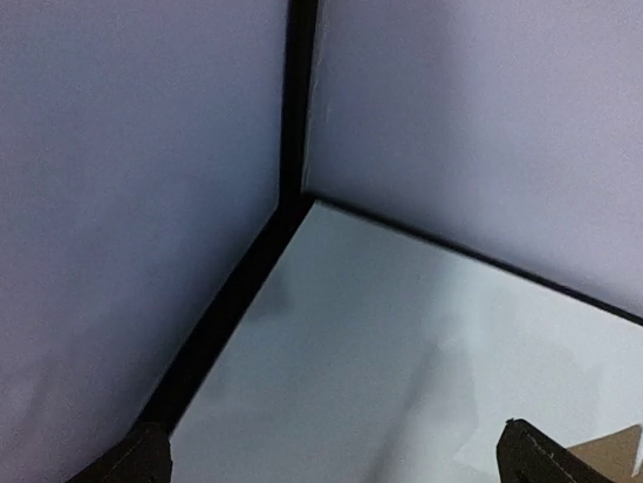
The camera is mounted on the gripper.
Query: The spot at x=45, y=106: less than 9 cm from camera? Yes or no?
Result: no
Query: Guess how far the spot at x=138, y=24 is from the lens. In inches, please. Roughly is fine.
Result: It's about 9 in away.
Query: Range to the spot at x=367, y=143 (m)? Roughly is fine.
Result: About 0.59 m.
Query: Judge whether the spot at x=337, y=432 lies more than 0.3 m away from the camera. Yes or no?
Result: yes
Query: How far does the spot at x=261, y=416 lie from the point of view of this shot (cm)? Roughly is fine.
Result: I'd estimate 41 cm.
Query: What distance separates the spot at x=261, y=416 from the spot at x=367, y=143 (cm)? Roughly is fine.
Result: The distance is about 41 cm.
